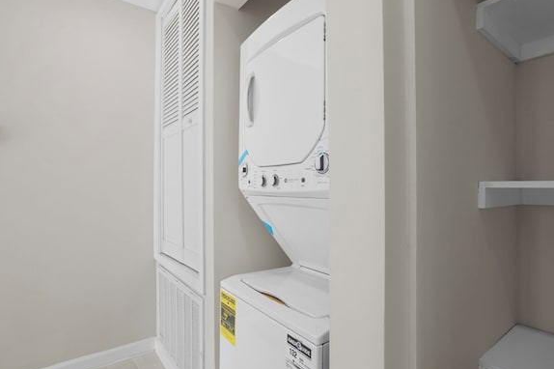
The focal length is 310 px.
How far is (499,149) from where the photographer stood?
106 centimetres

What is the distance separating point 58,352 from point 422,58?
2771mm

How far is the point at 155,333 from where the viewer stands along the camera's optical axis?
252 cm

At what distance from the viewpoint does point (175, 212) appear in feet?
7.03

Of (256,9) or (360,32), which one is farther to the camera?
(256,9)

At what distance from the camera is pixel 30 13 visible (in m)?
2.11

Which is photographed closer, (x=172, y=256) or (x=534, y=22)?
(x=534, y=22)

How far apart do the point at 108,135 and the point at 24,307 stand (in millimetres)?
1277

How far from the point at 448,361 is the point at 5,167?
8.47ft

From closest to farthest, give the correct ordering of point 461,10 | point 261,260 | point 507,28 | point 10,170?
point 461,10, point 507,28, point 261,260, point 10,170

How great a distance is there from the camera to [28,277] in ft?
6.86

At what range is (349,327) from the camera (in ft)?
2.50

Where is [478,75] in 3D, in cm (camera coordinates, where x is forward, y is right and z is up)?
(95, 63, 34)

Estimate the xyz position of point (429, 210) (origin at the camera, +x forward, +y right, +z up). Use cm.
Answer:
(75, 37, -6)

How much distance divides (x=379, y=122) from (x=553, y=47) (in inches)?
36.0

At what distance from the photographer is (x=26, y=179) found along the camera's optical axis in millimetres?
2091

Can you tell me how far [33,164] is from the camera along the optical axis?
211cm

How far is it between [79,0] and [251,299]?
97.3 inches

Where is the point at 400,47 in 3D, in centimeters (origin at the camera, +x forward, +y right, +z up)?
(72, 29, 32)

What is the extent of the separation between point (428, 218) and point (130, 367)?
2.46 meters

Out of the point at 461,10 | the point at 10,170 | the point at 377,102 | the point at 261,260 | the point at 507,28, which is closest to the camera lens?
the point at 377,102

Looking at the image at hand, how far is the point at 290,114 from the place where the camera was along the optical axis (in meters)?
1.10
